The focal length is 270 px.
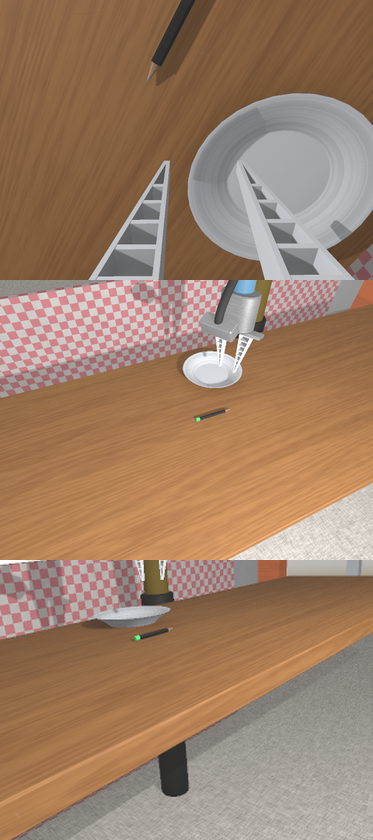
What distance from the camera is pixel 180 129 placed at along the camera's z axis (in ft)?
0.71

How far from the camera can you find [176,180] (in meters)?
0.23

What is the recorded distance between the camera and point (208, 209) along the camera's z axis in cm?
22.8

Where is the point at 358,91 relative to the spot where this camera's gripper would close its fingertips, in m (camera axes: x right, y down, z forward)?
(0.121, -0.049, 0.070)

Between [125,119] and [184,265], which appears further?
[184,265]

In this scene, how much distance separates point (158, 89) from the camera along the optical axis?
8.02 inches

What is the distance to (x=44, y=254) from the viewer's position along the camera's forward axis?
0.881ft

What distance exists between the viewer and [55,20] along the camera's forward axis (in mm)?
185

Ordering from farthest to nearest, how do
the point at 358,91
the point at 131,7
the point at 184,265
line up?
1. the point at 184,265
2. the point at 358,91
3. the point at 131,7

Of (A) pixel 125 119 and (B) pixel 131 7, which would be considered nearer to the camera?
(B) pixel 131 7

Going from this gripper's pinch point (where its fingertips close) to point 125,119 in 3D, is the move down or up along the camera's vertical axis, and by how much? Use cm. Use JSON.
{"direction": "up", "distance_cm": 2.9}

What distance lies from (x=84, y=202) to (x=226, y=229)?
0.13 m

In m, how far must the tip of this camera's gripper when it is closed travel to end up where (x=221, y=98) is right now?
0.09

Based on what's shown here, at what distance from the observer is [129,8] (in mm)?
182

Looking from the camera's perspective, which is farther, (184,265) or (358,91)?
(184,265)

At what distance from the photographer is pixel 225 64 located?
19.6 centimetres

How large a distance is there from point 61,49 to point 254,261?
10.09 inches

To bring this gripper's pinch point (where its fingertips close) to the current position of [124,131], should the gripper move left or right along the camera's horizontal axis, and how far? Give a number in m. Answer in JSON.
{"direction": "left", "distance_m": 0.058}

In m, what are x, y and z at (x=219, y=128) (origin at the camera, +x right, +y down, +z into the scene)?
(0.024, -0.008, 0.193)

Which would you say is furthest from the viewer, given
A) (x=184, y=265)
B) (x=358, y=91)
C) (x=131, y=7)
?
(x=184, y=265)

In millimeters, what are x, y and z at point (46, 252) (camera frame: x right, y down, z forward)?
(-139, 111, 267)

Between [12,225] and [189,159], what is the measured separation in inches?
7.11

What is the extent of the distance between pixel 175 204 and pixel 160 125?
0.08 meters

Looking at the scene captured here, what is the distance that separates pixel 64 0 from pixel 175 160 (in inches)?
5.52

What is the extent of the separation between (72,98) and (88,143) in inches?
1.49

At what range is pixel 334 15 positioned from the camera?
183 millimetres

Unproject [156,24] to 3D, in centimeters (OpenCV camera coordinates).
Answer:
(-2.1, -8.0, 18.6)
